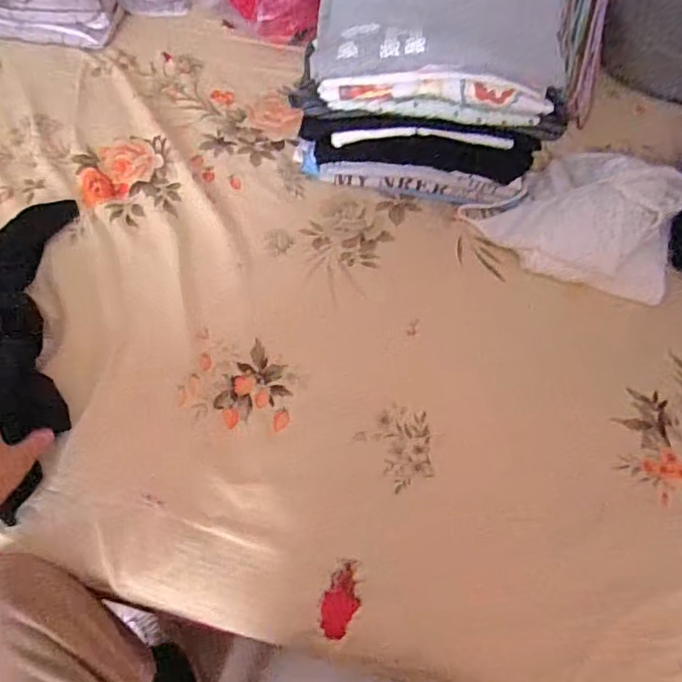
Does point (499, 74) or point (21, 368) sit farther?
point (499, 74)

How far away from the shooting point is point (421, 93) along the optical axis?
0.690 metres

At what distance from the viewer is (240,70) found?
3.132 ft

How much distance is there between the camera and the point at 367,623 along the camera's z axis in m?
0.466

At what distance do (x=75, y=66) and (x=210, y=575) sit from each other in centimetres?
88.5

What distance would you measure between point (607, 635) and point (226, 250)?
0.610 m

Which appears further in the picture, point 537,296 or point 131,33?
point 131,33

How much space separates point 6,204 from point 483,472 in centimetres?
72.3

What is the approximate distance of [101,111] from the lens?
0.838 m

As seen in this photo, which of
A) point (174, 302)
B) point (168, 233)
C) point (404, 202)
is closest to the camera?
point (174, 302)

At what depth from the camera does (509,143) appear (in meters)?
0.723

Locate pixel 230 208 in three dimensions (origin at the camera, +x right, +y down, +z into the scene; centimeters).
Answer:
(-16.2, -18.7, 75.6)

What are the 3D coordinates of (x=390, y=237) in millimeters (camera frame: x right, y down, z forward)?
(63, -137, 748)

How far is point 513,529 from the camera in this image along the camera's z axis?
1.786ft

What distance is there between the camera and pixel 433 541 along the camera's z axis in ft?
1.729

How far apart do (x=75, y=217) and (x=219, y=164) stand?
0.229 metres

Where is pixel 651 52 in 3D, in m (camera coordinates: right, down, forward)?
(0.442, -0.410, 0.879)

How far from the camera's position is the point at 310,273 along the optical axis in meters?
0.702

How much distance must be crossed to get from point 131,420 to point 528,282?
525 mm

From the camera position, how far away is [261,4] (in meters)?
0.905

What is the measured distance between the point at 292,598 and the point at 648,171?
0.679 meters

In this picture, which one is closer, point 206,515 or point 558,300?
point 206,515

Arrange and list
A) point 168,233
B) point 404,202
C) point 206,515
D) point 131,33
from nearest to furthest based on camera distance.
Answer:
point 206,515
point 168,233
point 404,202
point 131,33
